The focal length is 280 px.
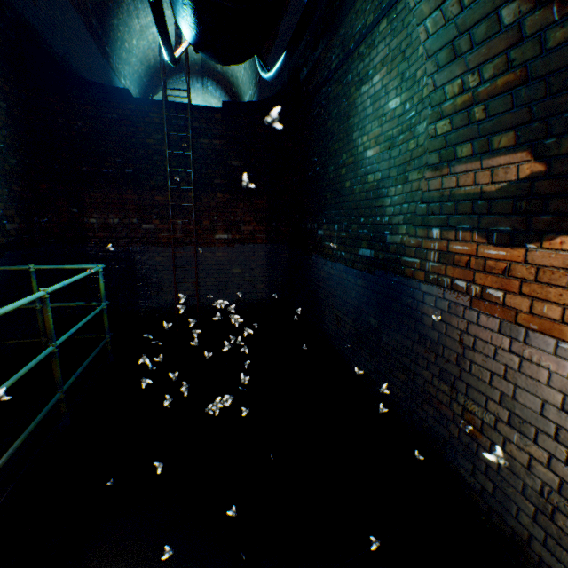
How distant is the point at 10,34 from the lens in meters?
4.23

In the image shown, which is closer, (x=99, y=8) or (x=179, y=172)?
(x=179, y=172)

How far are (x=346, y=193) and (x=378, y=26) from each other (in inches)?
67.3

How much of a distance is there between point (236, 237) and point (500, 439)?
539 centimetres

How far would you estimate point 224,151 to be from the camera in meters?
5.77

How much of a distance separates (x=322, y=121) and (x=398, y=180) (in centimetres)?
239

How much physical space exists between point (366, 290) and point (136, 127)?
5173mm

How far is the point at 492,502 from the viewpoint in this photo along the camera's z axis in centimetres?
192

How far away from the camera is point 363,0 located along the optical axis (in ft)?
10.7

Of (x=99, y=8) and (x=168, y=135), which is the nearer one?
(x=168, y=135)

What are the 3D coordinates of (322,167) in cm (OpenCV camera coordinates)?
(62, -187, 455)

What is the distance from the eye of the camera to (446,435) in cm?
228

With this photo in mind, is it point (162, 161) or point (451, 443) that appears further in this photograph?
point (162, 161)

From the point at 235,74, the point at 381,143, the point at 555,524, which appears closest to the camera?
the point at 555,524

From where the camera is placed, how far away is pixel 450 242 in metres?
2.13

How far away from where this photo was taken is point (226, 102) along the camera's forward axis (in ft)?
18.4

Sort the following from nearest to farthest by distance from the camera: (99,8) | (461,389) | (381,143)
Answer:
(461,389) < (381,143) < (99,8)

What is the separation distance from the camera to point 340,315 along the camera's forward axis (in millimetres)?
4098

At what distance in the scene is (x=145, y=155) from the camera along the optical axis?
5445mm

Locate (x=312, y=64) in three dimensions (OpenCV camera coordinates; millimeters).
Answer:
(488, -3713, 4801)

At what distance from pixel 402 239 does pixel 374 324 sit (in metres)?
1.05

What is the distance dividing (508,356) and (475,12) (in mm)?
1910

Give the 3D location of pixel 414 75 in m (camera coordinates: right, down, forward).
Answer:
(1.14, -1.83, 2.49)
